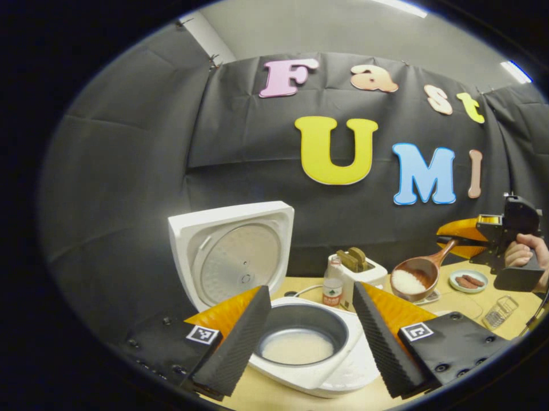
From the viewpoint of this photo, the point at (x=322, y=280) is 734 mm away.
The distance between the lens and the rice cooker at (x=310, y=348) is 310 mm.
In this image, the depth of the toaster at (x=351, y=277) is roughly 477 mm.
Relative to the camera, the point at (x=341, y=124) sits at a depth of 671 mm.
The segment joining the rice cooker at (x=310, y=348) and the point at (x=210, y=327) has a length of 411 mm.
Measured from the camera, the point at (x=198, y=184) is 774 mm away.
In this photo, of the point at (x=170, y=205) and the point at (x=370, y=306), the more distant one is the point at (x=170, y=205).
